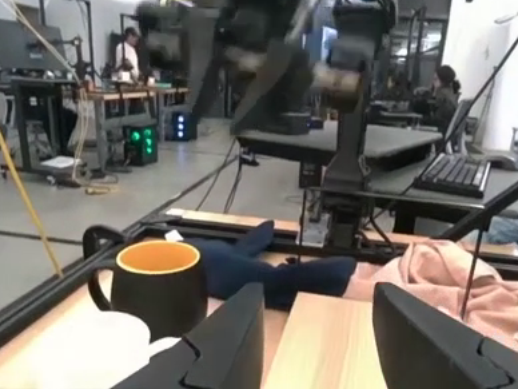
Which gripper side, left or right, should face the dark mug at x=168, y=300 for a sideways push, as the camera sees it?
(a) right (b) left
b
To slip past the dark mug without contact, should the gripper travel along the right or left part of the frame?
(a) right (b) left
a
